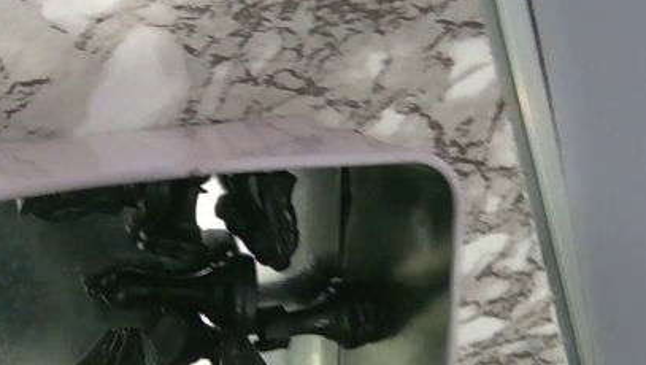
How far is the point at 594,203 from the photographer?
26.0cm

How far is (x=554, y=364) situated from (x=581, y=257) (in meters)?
0.07

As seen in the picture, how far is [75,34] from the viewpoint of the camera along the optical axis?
141 mm

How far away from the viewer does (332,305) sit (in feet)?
0.53

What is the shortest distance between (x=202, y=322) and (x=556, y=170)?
6.35 inches

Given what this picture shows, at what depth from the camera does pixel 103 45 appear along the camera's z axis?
0.14 m

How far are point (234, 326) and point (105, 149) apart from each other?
51 mm

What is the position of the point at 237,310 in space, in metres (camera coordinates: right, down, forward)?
(-0.019, 0.028, 0.151)

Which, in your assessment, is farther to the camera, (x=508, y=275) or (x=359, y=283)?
(x=508, y=275)

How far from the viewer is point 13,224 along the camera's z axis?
14.1cm

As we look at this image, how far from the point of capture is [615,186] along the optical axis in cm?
24.8

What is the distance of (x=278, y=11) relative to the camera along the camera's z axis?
0.521ft

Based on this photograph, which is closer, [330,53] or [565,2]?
[330,53]

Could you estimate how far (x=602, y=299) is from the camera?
27.6 centimetres

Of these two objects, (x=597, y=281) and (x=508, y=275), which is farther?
(x=597, y=281)

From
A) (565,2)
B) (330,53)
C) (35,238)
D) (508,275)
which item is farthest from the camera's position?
(565,2)

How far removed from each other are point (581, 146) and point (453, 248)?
0.462 ft

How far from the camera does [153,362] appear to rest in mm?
162

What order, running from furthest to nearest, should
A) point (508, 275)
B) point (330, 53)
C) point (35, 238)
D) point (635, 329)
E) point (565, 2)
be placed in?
point (635, 329) → point (565, 2) → point (508, 275) → point (330, 53) → point (35, 238)

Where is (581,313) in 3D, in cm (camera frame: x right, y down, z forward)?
(9.9, 5.2, 28.6)

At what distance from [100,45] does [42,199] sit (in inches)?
1.37

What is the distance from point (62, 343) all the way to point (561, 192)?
0.19 m

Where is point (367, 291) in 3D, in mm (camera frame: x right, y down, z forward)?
(10, 26, 164)
